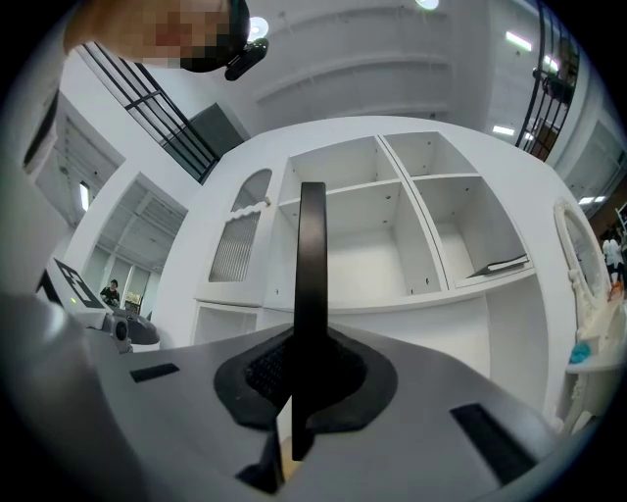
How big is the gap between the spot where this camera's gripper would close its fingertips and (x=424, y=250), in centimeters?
32.6

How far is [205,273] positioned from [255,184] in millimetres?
416

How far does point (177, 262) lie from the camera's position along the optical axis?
3.469 feet

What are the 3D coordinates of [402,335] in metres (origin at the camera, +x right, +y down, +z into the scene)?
(0.287, 0.280, 0.390)

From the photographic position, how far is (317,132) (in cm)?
128.3

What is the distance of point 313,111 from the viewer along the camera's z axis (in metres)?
2.333

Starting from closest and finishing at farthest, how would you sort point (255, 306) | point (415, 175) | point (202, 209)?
point (255, 306) → point (415, 175) → point (202, 209)

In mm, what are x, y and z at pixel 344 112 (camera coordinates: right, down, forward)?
(633, -2706, 2285)

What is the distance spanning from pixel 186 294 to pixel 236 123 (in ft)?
11.642

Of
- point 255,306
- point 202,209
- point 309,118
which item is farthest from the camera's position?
point 309,118

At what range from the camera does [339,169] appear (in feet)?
2.195

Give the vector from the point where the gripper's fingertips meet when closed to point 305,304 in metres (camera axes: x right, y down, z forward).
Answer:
(0.003, -0.021, -0.026)

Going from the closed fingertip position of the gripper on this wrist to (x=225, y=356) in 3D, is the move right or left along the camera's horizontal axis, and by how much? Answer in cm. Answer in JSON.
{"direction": "left", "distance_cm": 3.0}

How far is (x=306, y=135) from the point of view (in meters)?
1.326

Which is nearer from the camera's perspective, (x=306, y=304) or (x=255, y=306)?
(x=306, y=304)

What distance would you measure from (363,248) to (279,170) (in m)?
0.475

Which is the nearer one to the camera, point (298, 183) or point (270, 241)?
point (270, 241)

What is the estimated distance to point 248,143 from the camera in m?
1.964

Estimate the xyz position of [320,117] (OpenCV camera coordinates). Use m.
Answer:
(0.171, -2.683, 2.431)

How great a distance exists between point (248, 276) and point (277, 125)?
358.7 cm

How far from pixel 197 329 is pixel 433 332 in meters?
0.760

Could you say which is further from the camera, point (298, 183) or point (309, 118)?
point (309, 118)

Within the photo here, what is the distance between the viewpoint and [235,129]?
8.499ft

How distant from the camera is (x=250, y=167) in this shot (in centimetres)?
136.6

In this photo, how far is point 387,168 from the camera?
0.465m

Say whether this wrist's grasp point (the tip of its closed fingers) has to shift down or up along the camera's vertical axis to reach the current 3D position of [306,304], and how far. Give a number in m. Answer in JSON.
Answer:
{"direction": "up", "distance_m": 0.021}

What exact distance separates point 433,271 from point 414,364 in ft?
0.993
